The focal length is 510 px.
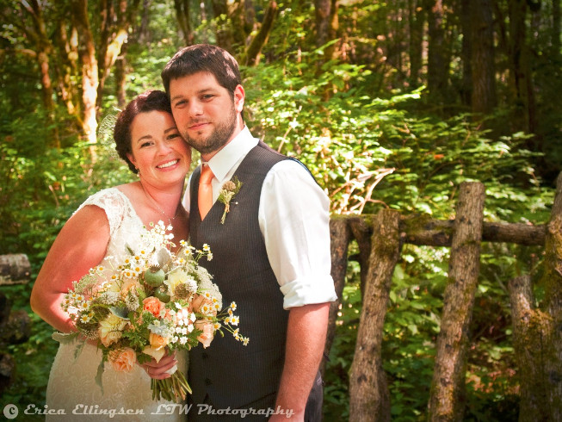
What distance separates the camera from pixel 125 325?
5.75 feet

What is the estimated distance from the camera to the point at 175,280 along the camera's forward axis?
1.76m

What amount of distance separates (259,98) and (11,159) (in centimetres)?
449

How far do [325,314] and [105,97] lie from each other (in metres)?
10.6

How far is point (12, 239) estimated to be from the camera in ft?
22.2

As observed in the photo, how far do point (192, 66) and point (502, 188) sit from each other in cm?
540

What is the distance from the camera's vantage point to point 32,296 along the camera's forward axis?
85.5 inches

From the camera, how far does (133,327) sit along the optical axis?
172 centimetres

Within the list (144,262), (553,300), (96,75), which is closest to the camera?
(144,262)

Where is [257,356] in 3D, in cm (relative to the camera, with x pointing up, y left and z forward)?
(-59, 9, 207)

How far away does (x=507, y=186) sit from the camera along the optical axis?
6.07 m

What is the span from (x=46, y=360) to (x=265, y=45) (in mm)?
5088

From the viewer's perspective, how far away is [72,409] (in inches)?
87.6

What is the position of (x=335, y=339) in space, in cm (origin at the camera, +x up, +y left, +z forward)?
(-115, -49, 459)

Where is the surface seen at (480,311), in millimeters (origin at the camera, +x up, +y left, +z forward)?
(-1080, -2150, 5504)

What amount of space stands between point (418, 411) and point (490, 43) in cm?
633

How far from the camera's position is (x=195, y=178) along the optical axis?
98.6 inches

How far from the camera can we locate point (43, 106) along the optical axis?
9516mm

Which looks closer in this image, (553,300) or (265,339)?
(265,339)

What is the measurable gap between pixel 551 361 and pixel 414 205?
277 centimetres

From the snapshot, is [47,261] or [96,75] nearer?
[47,261]

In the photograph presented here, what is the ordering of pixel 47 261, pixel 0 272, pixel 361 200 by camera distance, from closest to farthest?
pixel 47 261
pixel 0 272
pixel 361 200

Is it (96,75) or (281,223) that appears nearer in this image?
(281,223)
